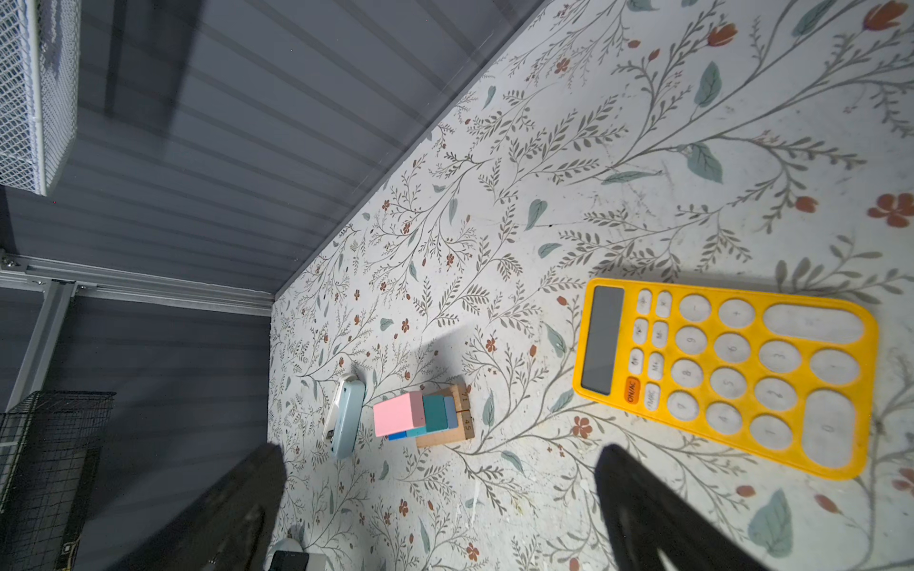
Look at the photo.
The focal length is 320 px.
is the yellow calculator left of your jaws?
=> no
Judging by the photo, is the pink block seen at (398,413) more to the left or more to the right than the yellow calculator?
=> left
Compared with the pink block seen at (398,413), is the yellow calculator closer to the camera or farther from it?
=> closer
